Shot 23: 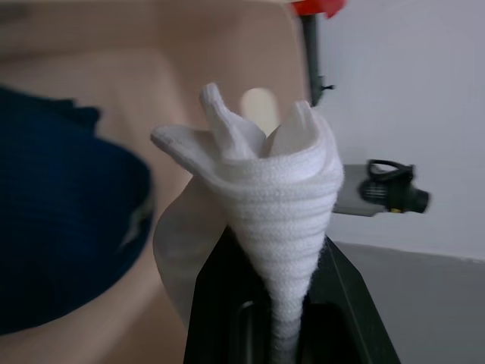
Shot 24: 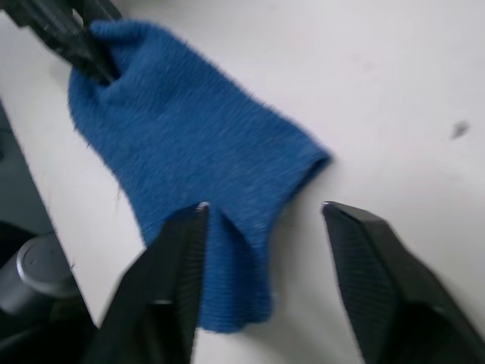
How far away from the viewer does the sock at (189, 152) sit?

128 millimetres

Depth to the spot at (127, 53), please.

158 millimetres

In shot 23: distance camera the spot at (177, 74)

217 millimetres

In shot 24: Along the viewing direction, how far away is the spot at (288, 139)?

117 millimetres

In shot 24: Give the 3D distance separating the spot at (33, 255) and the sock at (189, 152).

263 millimetres

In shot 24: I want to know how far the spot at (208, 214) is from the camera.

88 millimetres

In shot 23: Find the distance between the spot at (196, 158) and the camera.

66 millimetres

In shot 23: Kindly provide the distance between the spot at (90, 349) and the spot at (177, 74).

187 millimetres

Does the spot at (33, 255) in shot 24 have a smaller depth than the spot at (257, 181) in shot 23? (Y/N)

N

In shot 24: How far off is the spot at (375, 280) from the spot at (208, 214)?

47 millimetres

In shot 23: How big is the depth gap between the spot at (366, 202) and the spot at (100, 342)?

345 millimetres

